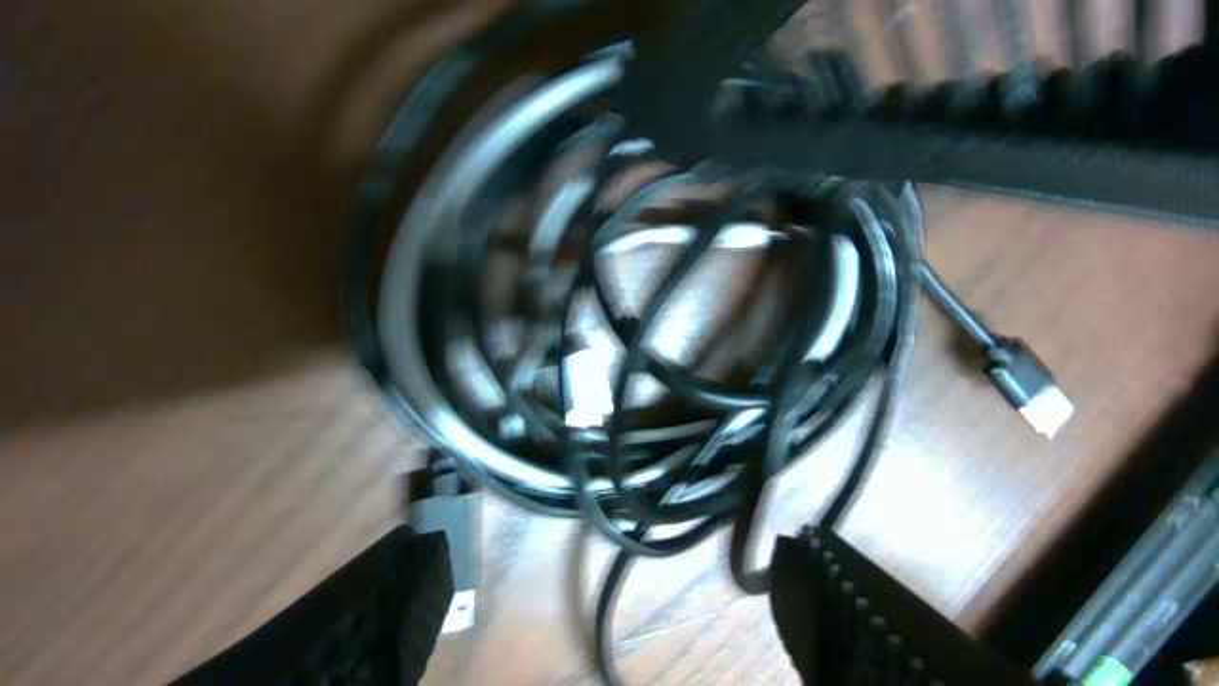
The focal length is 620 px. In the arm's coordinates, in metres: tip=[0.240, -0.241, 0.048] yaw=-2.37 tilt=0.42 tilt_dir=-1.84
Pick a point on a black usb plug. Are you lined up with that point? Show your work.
Black usb plug: pixel (442, 496)
Going straight down, the gripper lands at: (527, 435)
Error right in the picture ~ -0.019 m
Error up in the picture ~ -0.014 m
Picture right, in the arm's axes = (cos(yaw), sin(yaw)) = (cos(-2.37), sin(-2.37)) = (-0.717, -0.697)
Picture up, in the arm's axes = (-sin(yaw), cos(yaw)) = (0.697, -0.717)
Move = error right * picture right + error up * picture up = -0.019 * (-0.717, -0.697) + (-0.014) * (0.697, -0.717) = (0.004, 0.023) m
New position = tip + move = (0.240, -0.241) + (0.004, 0.023) = (0.244, -0.218) m
Length of the move = sqrt(0.004**2 + 0.023**2) = 0.023 m
Lined up (within 0.02 m)? 0.023 >= 0.02, so no
